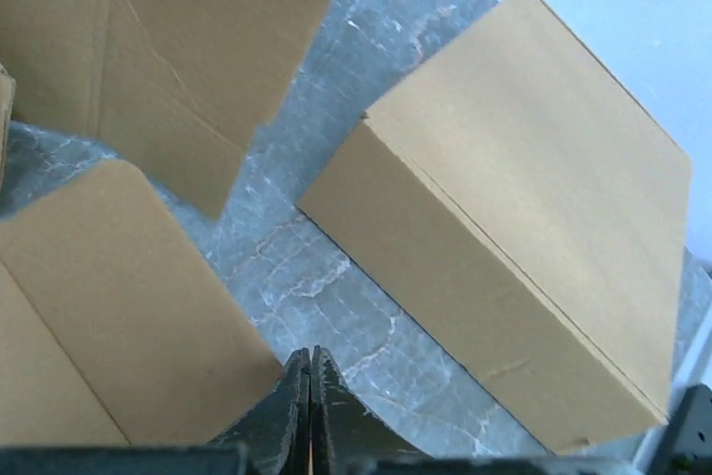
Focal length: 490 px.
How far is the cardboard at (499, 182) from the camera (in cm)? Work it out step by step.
Actual size ~ 17.5 cm
Edges: (400, 83), (671, 354)
Size in the image = sqrt((671 - 400)**2 + (354 - 83)**2) = 383 px
Distance from the camera = focal length * actual size / size in the image = 490 * 17.5 / 383 = 22.4 cm
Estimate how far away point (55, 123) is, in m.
0.191
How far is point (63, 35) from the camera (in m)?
0.159
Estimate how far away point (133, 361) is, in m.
0.154
